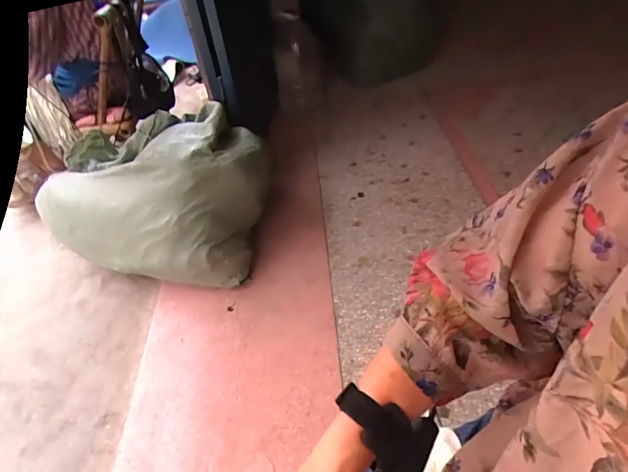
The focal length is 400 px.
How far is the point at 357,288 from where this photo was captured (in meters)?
1.162

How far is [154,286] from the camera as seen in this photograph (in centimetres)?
123.7

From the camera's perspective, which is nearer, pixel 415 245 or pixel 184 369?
pixel 184 369

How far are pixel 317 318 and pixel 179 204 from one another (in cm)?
48.0

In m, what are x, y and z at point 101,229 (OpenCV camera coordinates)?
(-0.563, -0.018, 1.071)

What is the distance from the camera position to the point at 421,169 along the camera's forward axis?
5.167ft

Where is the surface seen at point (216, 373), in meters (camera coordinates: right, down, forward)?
(-0.240, 0.337, 0.994)

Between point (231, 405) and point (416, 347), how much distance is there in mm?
751

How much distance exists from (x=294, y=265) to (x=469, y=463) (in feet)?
2.974

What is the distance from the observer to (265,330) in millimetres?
1093

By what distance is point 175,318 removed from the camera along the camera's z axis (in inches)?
44.49

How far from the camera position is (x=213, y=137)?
1.098 meters

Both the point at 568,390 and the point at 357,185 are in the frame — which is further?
the point at 357,185

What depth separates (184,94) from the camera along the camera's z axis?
219.5cm

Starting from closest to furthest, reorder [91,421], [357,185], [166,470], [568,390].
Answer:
[568,390] < [166,470] < [91,421] < [357,185]

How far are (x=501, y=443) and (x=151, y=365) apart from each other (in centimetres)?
92.5

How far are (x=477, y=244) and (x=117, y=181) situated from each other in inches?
38.99

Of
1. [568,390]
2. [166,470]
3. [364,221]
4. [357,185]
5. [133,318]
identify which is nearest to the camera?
[568,390]

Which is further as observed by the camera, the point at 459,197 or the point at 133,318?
the point at 459,197

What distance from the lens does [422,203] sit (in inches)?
56.24

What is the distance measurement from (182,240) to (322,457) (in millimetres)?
899

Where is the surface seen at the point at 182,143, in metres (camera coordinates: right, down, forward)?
(-0.354, -0.247, 1.087)

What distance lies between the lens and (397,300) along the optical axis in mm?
1114
